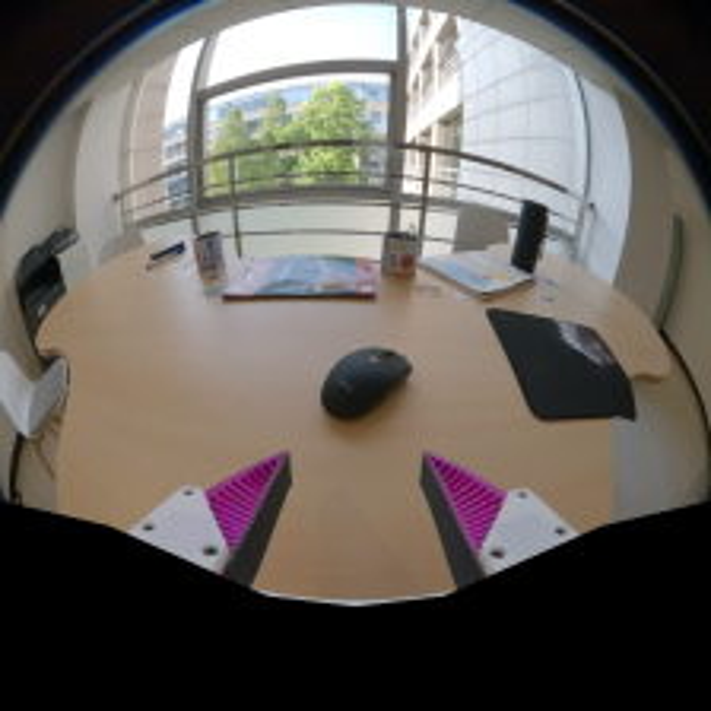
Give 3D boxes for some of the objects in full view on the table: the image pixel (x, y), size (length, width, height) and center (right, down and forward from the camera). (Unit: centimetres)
- black computer mouse: [363, 379], [9.4, 5.3, 3.2], [1.0, 2.9, 28.4] cm

